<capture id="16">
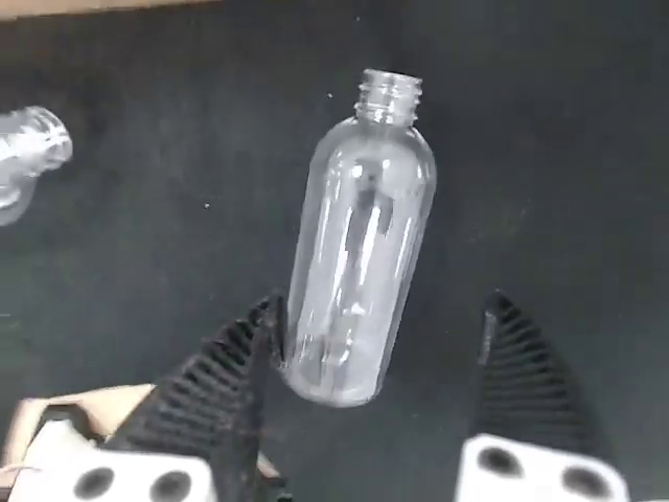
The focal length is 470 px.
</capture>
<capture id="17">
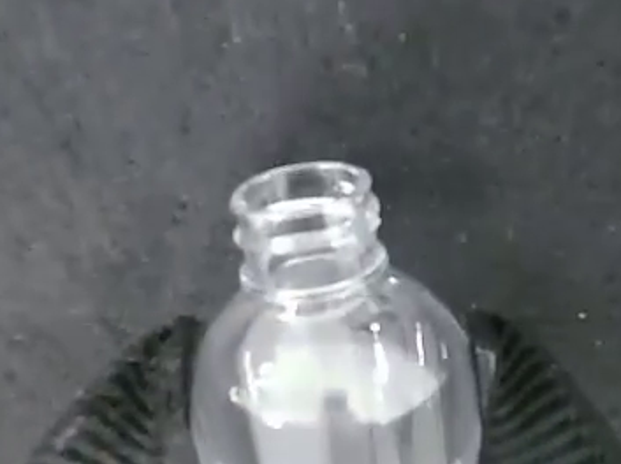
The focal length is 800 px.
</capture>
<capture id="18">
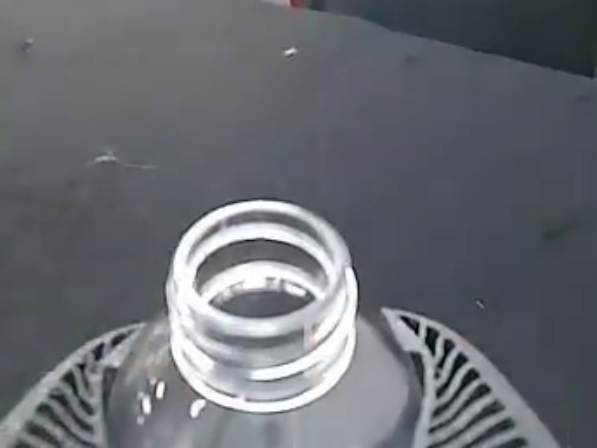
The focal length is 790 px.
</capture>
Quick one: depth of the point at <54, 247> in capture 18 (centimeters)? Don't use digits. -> Thirty-seven centimetres.
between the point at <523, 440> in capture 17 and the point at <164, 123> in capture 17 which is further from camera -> The point at <164, 123> in capture 17.
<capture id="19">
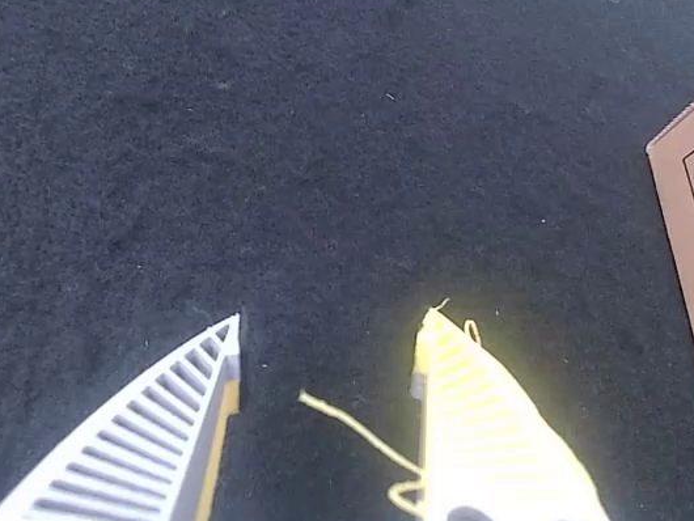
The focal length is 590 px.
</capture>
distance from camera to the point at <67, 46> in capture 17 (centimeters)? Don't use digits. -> Twelve centimetres.
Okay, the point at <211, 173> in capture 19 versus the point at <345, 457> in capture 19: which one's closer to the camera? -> The point at <345, 457> in capture 19.
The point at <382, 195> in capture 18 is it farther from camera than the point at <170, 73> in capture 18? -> No.
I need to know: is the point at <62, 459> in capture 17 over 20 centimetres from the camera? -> No.
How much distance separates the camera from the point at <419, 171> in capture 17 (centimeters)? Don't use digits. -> Twelve centimetres.
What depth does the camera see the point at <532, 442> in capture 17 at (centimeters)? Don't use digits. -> Ten centimetres.
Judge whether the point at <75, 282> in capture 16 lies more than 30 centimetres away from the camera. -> No.
